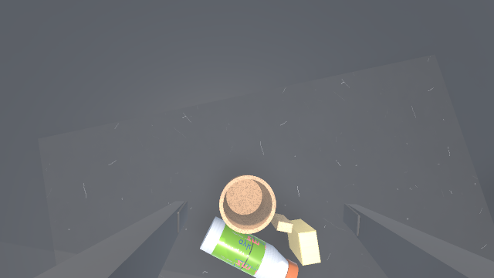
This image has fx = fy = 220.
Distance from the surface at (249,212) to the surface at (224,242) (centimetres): 5.6 centimetres
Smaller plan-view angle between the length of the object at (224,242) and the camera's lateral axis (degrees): 27°
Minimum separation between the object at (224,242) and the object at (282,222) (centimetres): 2.5 centimetres
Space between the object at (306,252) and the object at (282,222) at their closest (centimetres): 0.5 centimetres
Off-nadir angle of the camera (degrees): 8°
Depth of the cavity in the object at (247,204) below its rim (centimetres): 6.4 centimetres
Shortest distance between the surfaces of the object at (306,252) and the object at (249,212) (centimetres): 3.8 centimetres
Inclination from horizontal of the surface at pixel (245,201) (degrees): 0°
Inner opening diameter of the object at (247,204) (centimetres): 5.4 centimetres
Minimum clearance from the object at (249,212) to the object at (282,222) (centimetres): 1.4 centimetres
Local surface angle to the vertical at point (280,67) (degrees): 90°
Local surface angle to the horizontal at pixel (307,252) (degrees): 0°
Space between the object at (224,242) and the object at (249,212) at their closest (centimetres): 0.9 centimetres
